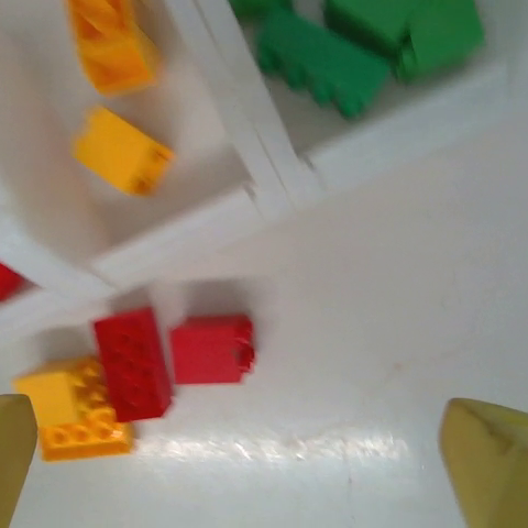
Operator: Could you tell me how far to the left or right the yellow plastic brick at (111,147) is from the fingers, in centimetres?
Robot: left: 6.7cm
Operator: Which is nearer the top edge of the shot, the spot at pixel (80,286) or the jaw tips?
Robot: the spot at pixel (80,286)
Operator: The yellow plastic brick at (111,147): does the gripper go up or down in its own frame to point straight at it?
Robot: up
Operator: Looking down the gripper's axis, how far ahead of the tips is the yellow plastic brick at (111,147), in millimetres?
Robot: 160mm
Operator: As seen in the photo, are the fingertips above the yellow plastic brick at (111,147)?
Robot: no
